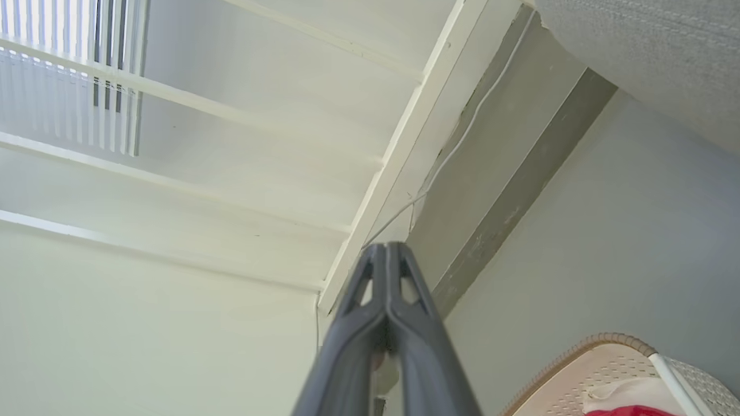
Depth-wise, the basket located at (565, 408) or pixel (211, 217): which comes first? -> The basket located at (565, 408).
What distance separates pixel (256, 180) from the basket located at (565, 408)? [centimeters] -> 84.4 cm.
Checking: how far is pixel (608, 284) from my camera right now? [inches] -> 20.4 in.
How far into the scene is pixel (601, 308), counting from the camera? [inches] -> 20.3 in.
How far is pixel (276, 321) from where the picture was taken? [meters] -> 0.977 m.
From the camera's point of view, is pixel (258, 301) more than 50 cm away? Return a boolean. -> True
